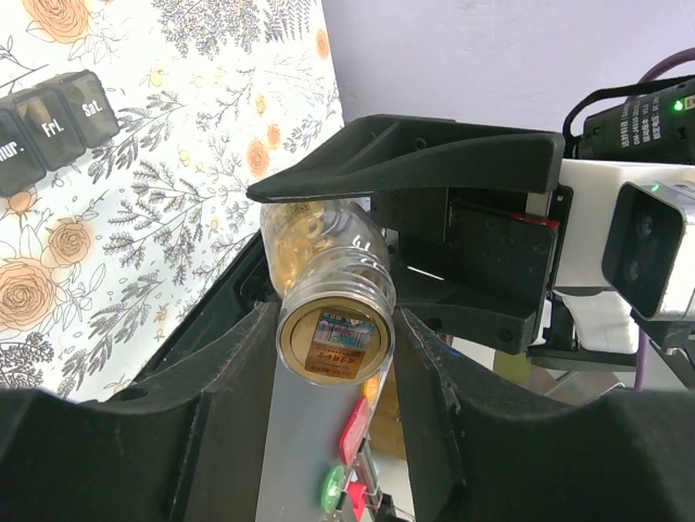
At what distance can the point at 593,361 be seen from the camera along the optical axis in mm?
465

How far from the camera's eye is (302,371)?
14.3 cm

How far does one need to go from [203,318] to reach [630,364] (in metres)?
0.441

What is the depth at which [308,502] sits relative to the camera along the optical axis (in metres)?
0.652

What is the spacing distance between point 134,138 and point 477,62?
45.8 centimetres

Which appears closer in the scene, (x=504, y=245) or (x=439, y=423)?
(x=439, y=423)

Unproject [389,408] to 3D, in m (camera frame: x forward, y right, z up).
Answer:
(2.188, 0.259, -0.737)

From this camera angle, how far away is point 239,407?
0.092m

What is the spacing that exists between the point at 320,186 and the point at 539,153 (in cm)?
8.4

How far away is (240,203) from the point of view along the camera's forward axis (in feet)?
1.398

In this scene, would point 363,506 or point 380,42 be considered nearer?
point 380,42

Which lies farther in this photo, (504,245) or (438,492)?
(504,245)

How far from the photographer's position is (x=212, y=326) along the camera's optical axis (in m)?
0.404

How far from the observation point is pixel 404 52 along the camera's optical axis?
58.6 centimetres

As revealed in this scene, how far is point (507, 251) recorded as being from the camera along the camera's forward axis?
0.631 feet

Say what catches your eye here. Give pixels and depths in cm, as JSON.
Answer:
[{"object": "pill organiser", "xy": [54, 114], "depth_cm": 22.9}]

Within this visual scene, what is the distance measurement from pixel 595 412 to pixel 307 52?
1.837 ft

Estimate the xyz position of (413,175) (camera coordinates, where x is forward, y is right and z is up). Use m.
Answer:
(0.173, 0.030, 0.036)
